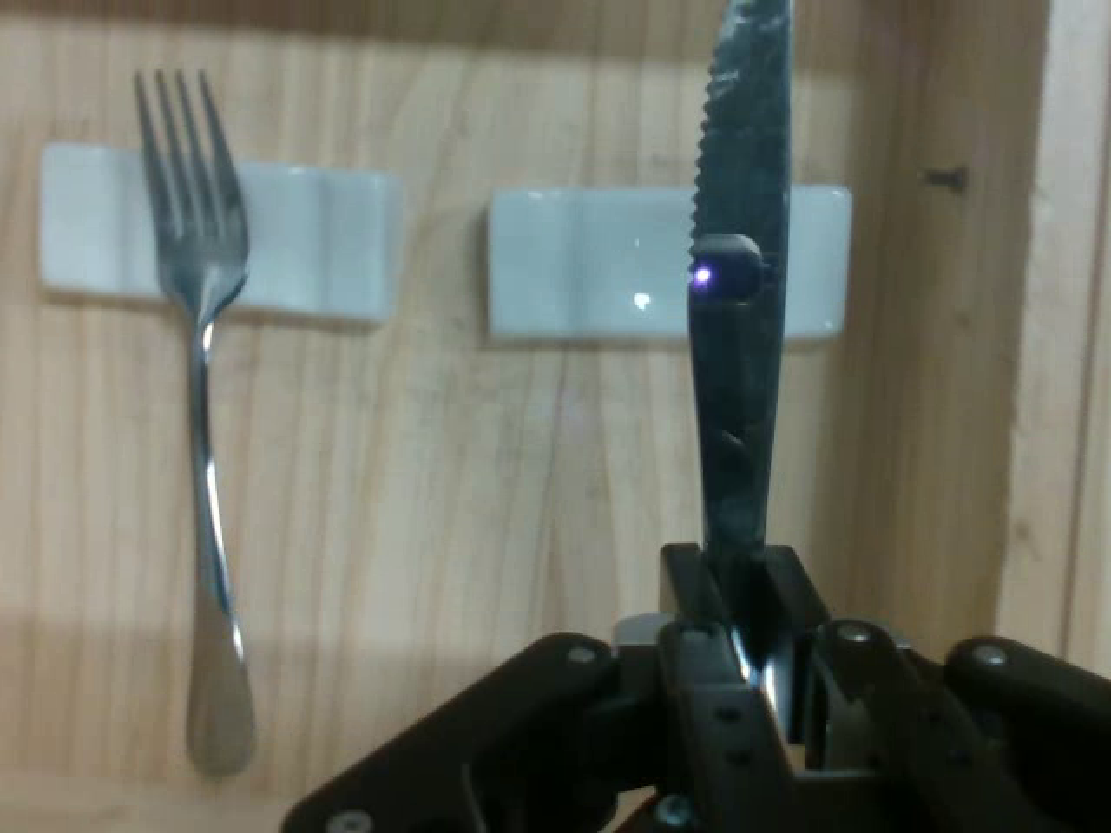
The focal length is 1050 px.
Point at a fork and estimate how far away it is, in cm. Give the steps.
Position in the image: (200, 434)
Endpoints: (185, 76), (239, 768)
Size in the image = √((239 − 185)² + (768 − 76)²) = 694 px
Real size ≈ 22.0 cm
Distance from the camera = focal length × real size / size in the image = 1050 × 22.0 / 694 = 33.3 cm
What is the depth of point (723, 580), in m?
0.171
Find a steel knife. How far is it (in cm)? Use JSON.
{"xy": [745, 297], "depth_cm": 16.1}
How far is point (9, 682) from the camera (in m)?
0.339
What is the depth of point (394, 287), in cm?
32.9
